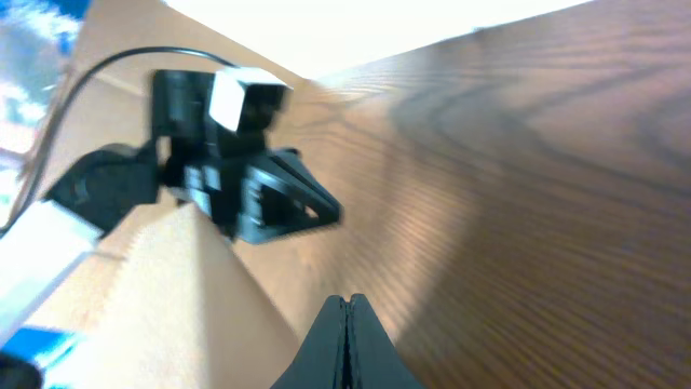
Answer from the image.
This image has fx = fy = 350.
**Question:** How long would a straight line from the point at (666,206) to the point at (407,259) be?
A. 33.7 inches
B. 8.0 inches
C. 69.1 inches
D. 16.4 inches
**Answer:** B. 8.0 inches

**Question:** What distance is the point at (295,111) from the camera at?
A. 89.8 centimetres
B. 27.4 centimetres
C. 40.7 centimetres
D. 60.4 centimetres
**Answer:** A. 89.8 centimetres

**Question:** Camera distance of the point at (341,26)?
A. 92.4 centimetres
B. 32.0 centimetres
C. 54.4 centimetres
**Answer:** C. 54.4 centimetres

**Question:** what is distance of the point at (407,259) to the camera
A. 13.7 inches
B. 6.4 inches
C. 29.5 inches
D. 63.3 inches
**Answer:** A. 13.7 inches

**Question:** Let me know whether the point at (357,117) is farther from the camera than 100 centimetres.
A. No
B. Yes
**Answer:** A. No

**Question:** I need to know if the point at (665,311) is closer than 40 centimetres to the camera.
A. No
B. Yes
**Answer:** B. Yes

